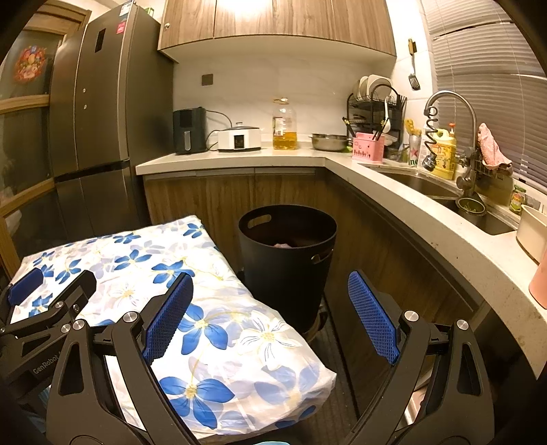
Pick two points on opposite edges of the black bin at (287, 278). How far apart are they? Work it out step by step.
Actual size ~ 18.9 cm
Opposite edges: (242, 257), (327, 274)
Apparent size = sqrt((327 - 242)**2 + (274 - 257)**2) = 87 px
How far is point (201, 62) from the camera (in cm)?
116.8
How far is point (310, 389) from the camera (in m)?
0.196
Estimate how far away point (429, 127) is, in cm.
54.2
